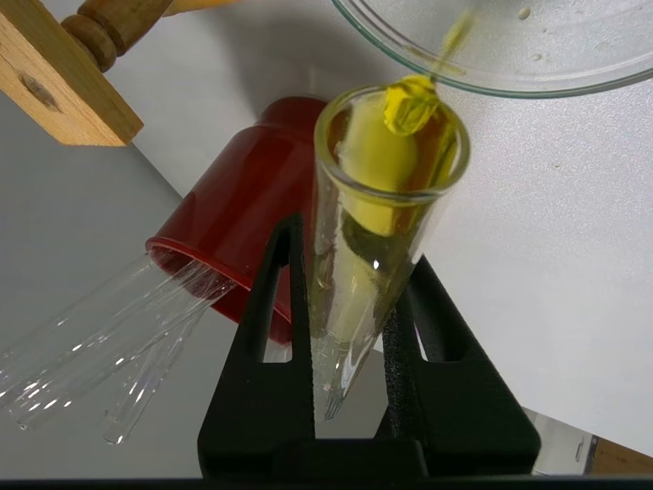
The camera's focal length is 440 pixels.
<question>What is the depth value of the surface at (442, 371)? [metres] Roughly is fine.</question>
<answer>0.08 m</answer>
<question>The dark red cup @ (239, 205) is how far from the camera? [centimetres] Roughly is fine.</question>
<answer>16 cm</answer>
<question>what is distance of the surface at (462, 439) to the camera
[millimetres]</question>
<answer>68 mm</answer>
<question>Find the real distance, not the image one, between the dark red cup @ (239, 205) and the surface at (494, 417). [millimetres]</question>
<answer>117 mm</answer>
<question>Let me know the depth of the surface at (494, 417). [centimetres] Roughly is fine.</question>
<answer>7 cm</answer>
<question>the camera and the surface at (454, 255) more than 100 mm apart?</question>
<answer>yes</answer>
